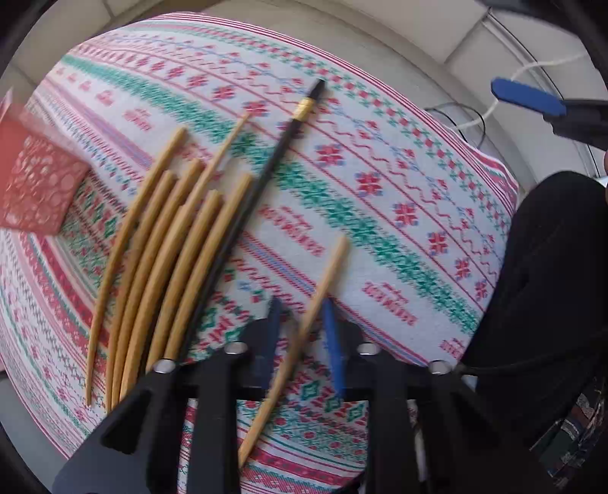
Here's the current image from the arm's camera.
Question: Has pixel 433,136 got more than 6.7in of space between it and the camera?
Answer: nope

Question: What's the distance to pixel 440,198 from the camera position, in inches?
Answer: 4.7in

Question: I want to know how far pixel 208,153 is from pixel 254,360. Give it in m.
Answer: 0.103m

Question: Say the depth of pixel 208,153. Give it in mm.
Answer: 110mm

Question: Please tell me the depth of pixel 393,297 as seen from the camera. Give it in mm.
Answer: 113mm

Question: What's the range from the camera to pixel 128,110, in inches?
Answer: 4.2in

